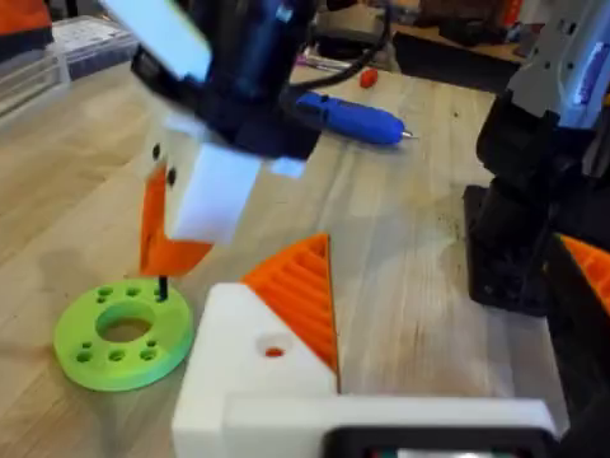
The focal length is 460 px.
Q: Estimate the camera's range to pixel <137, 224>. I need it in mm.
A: 447
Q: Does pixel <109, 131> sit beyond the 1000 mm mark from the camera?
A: nope
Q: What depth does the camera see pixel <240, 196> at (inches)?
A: 9.1
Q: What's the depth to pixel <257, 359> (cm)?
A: 12.8
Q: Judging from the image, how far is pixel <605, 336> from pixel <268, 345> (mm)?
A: 129
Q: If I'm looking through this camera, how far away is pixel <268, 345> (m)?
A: 0.133
